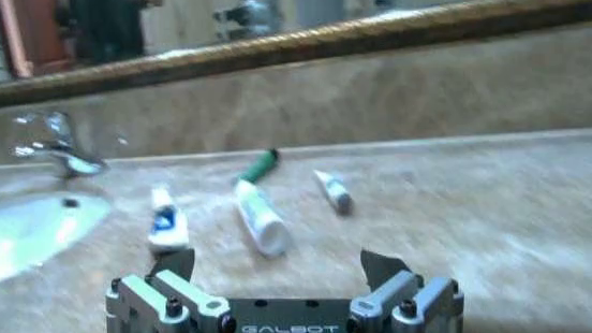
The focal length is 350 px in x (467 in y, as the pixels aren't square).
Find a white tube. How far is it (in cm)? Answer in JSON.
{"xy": [265, 226], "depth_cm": 40.8}
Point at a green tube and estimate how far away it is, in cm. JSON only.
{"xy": [268, 160], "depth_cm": 63.9}
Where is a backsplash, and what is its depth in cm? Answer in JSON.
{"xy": [528, 81], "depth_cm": 56.0}
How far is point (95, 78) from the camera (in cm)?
85.0
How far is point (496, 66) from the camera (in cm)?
57.2
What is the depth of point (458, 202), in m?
0.439
